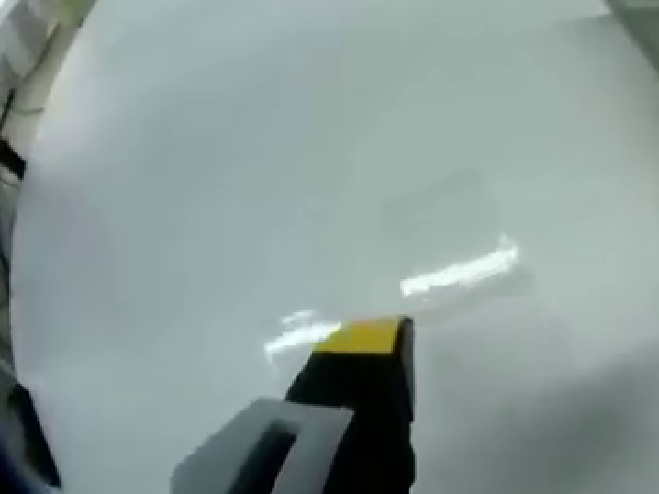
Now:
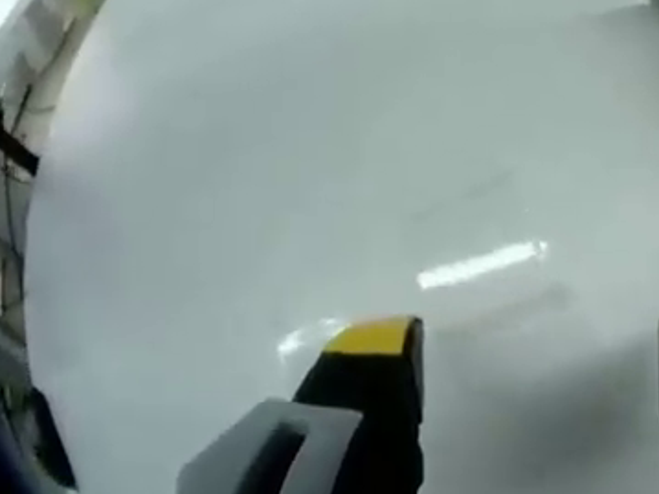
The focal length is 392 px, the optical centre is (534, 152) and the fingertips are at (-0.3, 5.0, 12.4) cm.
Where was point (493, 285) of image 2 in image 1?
[471, 286]
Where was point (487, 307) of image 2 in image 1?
[466, 308]
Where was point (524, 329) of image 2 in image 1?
[503, 329]
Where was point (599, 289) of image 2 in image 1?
[572, 290]
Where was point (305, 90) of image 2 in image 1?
[290, 101]
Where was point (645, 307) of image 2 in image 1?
[619, 308]
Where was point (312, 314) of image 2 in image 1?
[298, 317]
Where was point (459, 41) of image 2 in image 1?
[436, 53]
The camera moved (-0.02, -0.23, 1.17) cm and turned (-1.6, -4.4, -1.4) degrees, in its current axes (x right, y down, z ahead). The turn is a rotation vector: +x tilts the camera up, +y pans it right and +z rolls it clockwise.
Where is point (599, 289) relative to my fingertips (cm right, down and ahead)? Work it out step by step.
Same point in image 1: (572, 290)
Lens distortion: small
Corrected for the turn = (572, 290) rotated by (1.6, 4.4, 1.4) degrees = (599, 280)
Parallax in y = 280 - 289 = -9 px, too small to triangulate
Estimated depth ~ 14.8 cm
Right of the camera ~ 2.6 cm
Down from the camera ~ 5.4 cm
Offset = (right, down, depth) - fingertips = (2.6, 5.4, 14.8) - (-0.3, 5.0, 12.4) = (2.9, 0.4, 2.4) cm
Would the fingertips close on that exact spot? no
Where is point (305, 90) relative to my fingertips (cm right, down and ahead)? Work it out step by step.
Same point in image 1: (290, 101)
Lens distortion: too large to triangulate
Estimated depth ~ 19.0 cm
Right of the camera ~ -12.8 cm
Down from the camera ~ -3.5 cm
Offset = (right, down, depth) - fingertips = (-12.8, -3.5, 19.0) - (-0.3, 5.0, 12.4) = (-12.5, -8.5, 6.6) cm
Would the fingertips close on that exact spot? no
